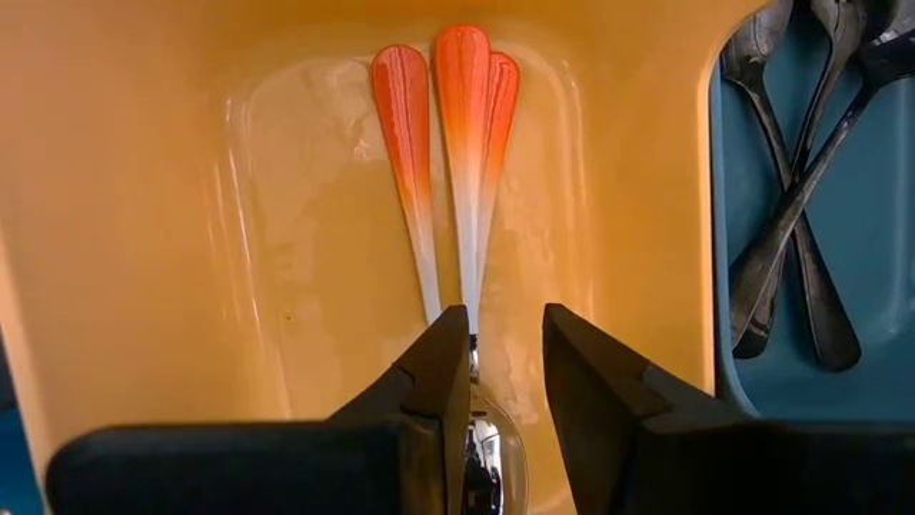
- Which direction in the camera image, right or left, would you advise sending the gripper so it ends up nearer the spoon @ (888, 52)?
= right
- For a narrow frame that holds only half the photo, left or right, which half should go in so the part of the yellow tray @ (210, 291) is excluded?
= right
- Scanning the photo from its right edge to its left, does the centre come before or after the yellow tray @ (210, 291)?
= before
